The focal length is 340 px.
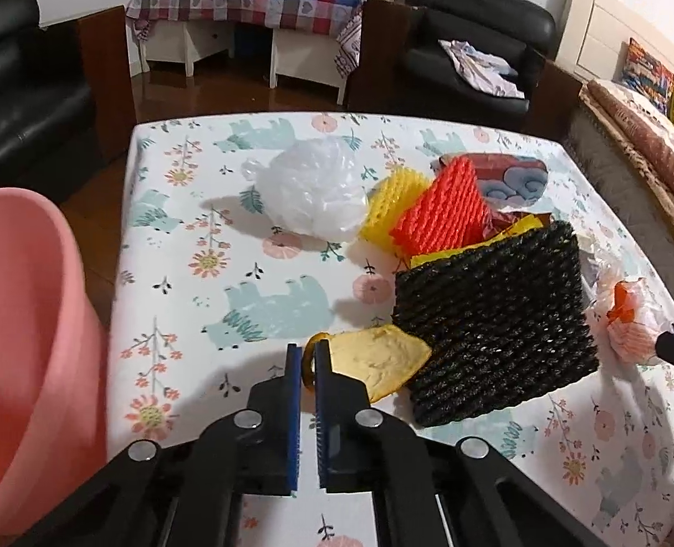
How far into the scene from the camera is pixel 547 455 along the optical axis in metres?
0.140

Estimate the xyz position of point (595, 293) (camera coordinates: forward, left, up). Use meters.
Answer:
(0.156, -0.151, -0.013)

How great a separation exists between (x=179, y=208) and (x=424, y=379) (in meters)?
0.176

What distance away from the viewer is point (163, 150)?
22.8 centimetres

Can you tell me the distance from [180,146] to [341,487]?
25.7cm

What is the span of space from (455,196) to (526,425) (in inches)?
5.62

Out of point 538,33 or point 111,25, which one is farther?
point 538,33

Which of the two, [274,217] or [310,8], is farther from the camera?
[310,8]

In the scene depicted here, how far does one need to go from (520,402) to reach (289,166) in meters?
0.167

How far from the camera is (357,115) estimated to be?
30.1 cm

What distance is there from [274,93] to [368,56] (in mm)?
522

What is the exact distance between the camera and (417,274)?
14.8cm

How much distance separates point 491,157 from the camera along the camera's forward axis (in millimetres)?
251

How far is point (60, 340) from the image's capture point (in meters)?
0.097

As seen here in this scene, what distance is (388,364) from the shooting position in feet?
0.470

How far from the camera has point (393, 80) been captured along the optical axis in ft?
3.965

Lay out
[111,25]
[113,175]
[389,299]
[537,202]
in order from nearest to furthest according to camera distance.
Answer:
[389,299], [537,202], [111,25], [113,175]

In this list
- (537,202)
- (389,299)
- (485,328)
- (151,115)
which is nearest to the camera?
(485,328)

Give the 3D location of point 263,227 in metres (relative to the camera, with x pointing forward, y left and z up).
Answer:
(0.206, 0.045, 0.028)

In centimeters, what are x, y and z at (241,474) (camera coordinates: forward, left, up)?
(6.6, 2.1, -4.6)

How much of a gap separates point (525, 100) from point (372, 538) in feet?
4.639

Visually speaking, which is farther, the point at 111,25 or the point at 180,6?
the point at 180,6

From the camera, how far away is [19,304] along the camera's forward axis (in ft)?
0.634
